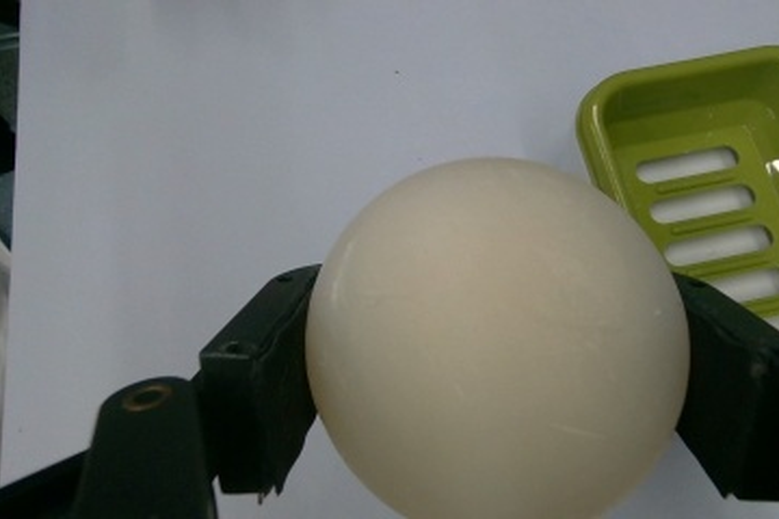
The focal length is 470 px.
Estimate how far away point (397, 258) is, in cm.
7.4
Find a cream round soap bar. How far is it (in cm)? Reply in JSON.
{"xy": [498, 336], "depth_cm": 7.0}
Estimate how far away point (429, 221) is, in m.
0.075
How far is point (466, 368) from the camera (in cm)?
7.0
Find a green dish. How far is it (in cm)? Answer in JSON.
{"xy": [728, 152], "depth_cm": 18.9}
